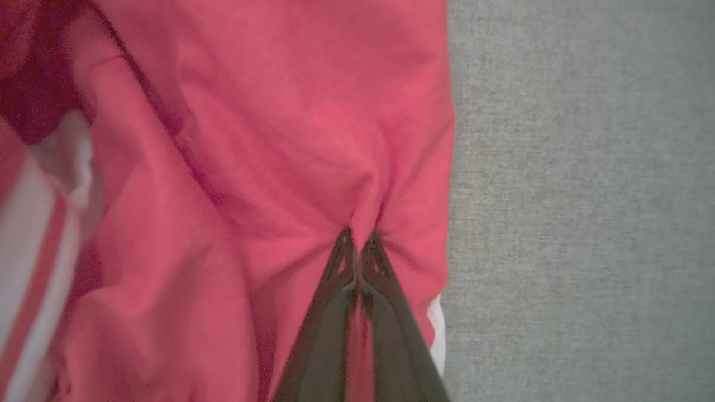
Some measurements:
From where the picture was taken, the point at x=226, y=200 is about 98 mm away.
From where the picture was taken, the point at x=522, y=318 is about 107 mm away.
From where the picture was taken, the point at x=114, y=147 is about 92 mm away.
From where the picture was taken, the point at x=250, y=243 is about 102 mm away.
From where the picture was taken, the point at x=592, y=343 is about 110 mm away.
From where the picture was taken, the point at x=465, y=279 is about 102 mm away.
